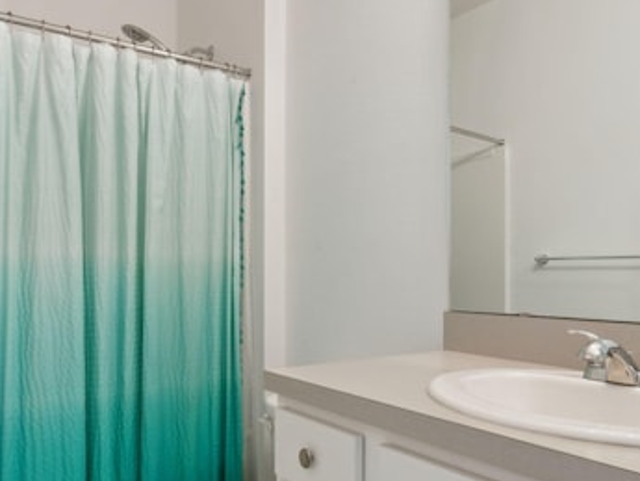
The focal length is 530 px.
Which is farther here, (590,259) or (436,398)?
(590,259)

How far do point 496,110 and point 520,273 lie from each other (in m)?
0.38

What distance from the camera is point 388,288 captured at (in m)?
1.48

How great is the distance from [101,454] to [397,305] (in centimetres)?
94

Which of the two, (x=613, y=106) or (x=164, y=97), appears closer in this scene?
(x=613, y=106)

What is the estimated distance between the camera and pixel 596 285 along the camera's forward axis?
103 cm

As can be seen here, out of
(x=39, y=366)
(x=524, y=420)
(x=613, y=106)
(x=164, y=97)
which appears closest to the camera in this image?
(x=524, y=420)

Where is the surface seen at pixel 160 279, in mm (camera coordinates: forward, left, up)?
(1619, 476, -121)

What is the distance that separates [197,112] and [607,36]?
46.1 inches

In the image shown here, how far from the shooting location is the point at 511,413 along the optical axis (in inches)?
24.7

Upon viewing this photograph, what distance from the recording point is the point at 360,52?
160 centimetres

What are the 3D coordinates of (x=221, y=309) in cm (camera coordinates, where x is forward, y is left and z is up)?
(171, 31, -22)

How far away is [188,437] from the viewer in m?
1.64

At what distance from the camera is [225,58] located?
221 cm

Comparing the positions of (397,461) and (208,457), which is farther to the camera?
(208,457)

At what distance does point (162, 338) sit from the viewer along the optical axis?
162cm

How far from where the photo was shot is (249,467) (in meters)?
1.87

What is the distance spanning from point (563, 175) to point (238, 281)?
1.04 metres

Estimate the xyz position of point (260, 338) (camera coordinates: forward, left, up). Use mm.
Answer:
(1862, 205, -348)

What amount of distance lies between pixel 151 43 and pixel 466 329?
4.39ft

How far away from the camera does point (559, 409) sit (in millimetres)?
859

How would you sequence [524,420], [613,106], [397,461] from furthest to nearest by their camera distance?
1. [613,106]
2. [397,461]
3. [524,420]

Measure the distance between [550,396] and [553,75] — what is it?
0.68 metres
